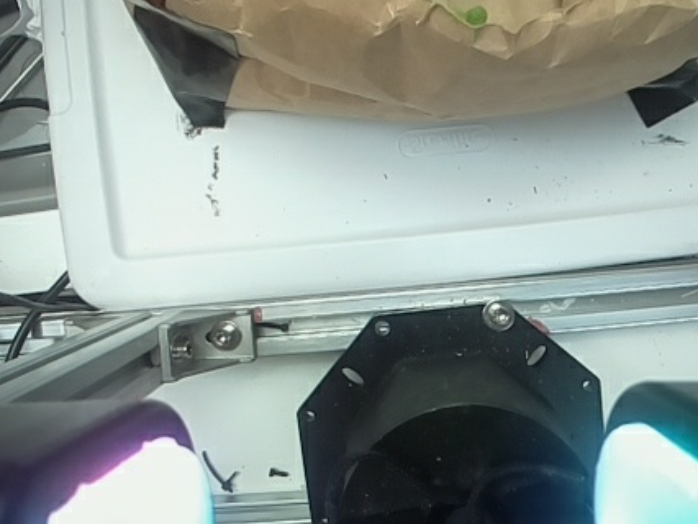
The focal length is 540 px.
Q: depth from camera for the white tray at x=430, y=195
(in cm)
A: 28.9 centimetres
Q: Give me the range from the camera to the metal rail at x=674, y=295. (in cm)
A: 27.9 centimetres
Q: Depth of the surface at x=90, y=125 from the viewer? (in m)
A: 0.298 metres
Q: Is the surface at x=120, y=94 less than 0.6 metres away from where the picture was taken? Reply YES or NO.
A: YES
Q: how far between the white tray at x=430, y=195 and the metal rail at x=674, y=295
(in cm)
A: 14.4 centimetres
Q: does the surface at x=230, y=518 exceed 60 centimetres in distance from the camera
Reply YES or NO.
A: NO
